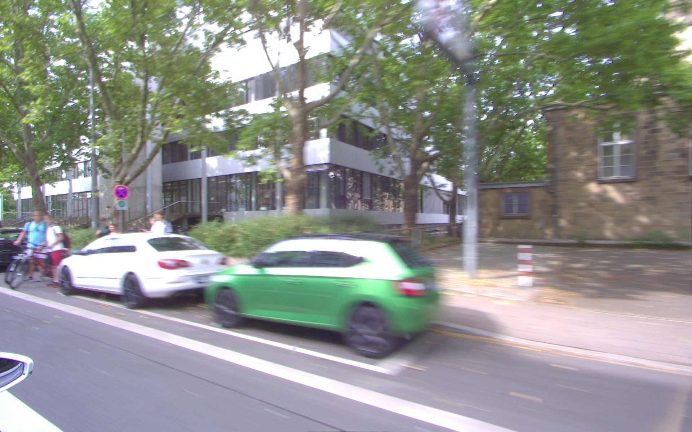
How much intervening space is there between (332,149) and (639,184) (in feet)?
57.9

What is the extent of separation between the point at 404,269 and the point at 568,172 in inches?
761

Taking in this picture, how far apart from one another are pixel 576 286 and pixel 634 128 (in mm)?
12147

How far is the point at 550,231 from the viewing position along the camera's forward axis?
1992cm

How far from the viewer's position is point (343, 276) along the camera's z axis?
4.45 metres

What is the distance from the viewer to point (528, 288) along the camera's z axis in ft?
25.7

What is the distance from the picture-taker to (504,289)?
7632 mm

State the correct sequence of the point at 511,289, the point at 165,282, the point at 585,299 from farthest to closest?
the point at 511,289
the point at 585,299
the point at 165,282

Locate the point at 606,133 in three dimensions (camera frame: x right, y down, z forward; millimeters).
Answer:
(12086, -3993, 16420)

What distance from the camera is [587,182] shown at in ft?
62.3

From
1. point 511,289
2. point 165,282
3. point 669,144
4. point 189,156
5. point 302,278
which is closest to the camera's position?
point 302,278

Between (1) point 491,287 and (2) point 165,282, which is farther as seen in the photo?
(1) point 491,287

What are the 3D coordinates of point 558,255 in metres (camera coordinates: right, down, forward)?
(8.72, 1.28, 14.53)

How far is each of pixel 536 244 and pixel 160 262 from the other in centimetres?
1796

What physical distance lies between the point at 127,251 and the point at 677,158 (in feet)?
75.3

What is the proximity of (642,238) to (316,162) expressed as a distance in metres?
19.3

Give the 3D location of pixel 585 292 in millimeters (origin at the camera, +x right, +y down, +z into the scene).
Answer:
(5034, 1413, 7449)

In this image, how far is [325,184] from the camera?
86.3 feet

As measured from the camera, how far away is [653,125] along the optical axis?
17.5 m

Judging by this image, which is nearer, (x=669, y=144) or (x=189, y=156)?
(x=669, y=144)

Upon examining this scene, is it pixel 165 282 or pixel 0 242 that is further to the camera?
pixel 0 242

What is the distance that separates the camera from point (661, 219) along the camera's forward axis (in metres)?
17.4

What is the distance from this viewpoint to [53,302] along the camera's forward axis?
726 centimetres
